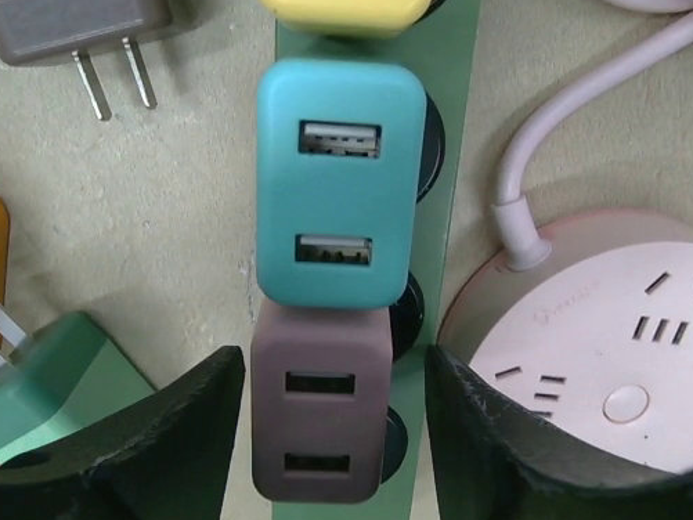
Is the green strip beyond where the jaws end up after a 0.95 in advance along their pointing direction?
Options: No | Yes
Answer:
Yes
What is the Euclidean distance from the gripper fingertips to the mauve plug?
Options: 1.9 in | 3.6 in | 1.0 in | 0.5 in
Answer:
1.9 in
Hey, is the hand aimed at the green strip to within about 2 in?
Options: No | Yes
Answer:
No
